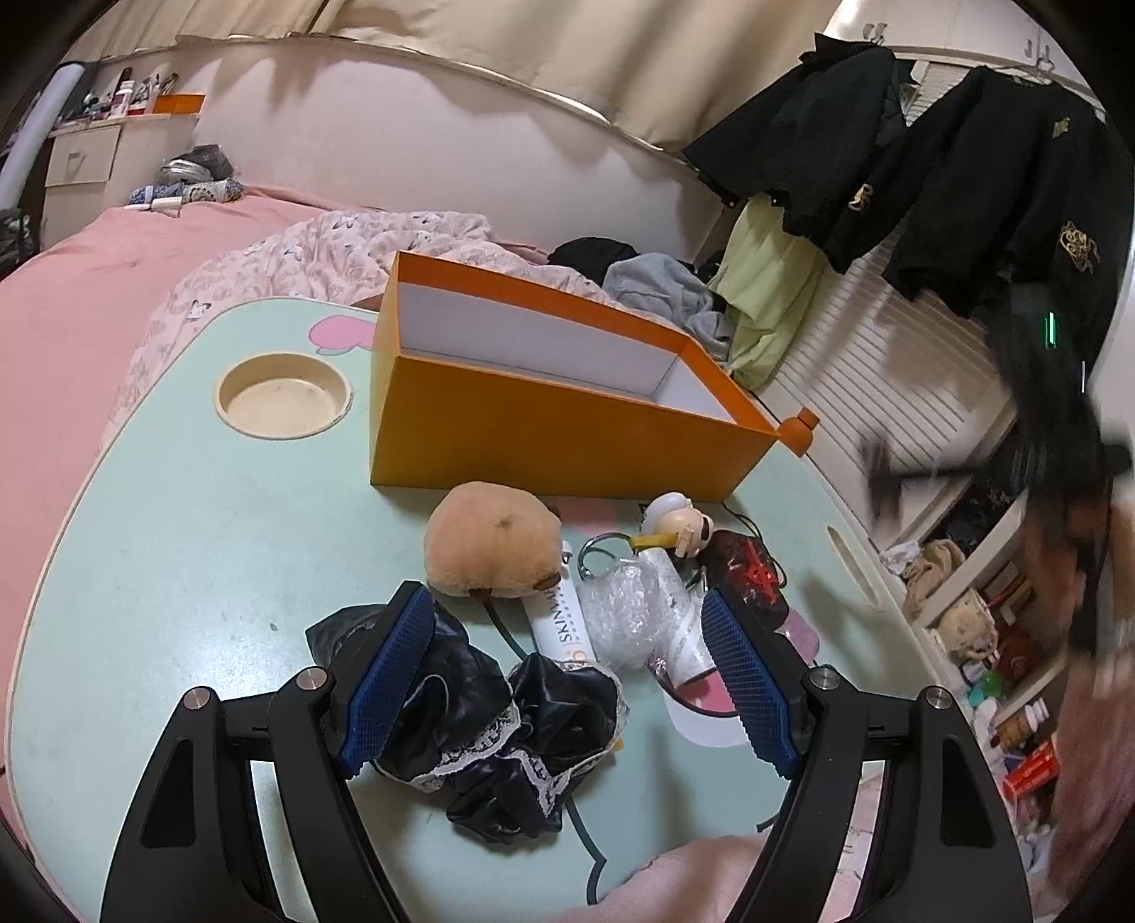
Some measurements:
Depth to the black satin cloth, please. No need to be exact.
10cm
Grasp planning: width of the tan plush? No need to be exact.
5cm
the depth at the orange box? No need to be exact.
21cm
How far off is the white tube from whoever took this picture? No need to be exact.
16cm
